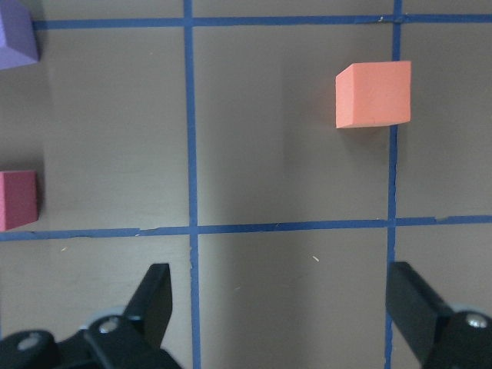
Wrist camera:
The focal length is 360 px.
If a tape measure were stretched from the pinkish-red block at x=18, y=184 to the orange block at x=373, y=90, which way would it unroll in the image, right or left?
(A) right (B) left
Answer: A
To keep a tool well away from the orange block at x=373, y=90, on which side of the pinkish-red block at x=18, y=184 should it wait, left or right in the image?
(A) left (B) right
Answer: A
